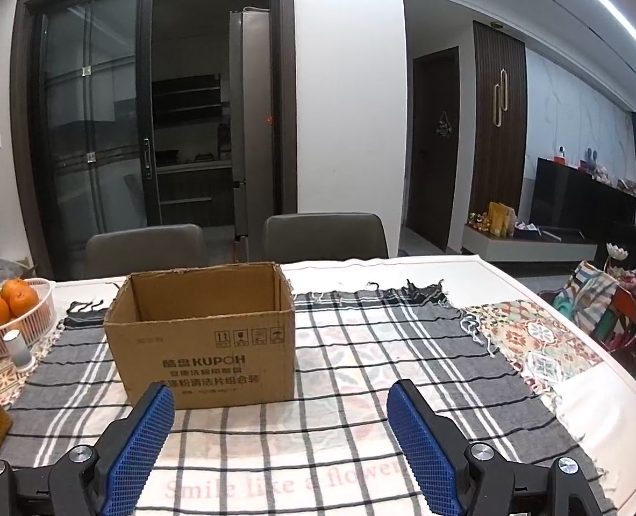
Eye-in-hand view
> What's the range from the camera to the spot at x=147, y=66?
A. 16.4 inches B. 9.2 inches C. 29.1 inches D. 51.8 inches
D. 51.8 inches
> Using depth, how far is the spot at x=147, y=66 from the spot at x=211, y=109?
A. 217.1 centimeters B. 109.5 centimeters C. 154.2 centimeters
A. 217.1 centimeters
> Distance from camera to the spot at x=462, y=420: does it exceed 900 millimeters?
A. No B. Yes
A. No
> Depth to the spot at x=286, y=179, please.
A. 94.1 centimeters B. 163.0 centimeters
B. 163.0 centimeters
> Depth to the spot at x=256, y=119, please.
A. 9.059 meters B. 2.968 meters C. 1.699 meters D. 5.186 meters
C. 1.699 meters
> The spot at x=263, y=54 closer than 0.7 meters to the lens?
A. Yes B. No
B. No
